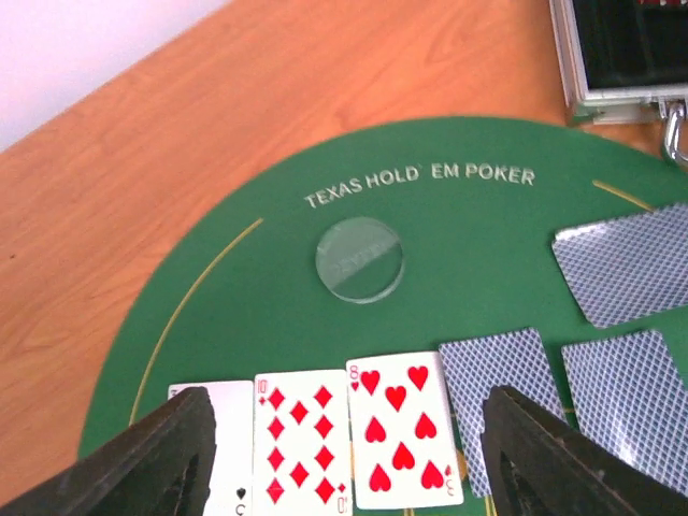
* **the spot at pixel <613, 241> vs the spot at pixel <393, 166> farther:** spot at pixel <393, 166>
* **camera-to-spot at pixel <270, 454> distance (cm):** 25.8
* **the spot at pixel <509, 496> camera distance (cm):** 8.7
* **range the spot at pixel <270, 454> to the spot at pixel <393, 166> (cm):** 21.6
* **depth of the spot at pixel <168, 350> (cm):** 29.7
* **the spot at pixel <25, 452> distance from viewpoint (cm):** 29.2
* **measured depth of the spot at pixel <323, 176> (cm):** 32.5
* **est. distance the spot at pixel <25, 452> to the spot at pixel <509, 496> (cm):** 33.9
